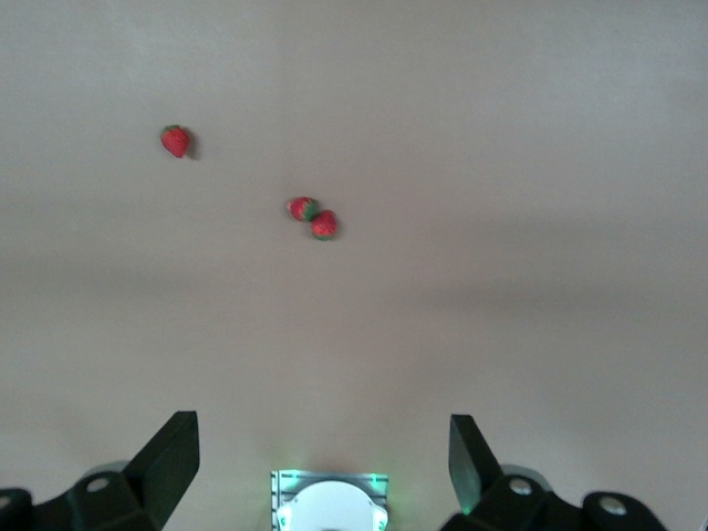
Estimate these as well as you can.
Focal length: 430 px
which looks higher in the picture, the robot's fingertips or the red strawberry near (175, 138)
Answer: In the picture, the red strawberry near (175, 138) appears higher than the robot's fingertips.
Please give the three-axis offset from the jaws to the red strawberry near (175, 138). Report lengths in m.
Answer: To get to the red strawberry near (175, 138): 0.200 m to the left, 0.171 m up and 0.363 m forward.
